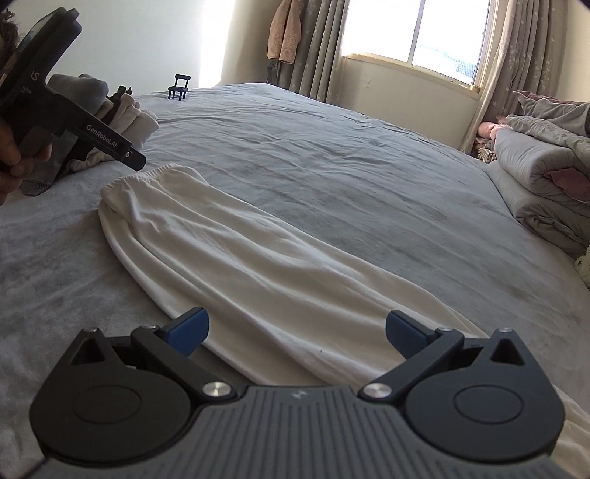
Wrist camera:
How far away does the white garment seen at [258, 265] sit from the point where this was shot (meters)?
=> 0.22 meters.
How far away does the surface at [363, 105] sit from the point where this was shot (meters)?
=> 2.30 meters.
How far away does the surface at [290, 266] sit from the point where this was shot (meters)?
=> 0.23 meters.
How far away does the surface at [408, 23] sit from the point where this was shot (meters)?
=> 1.77 meters.
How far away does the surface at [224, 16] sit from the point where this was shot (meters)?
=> 1.63 meters.
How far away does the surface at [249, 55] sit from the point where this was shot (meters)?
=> 2.11 meters.
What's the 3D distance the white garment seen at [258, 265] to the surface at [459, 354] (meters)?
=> 0.17 meters.
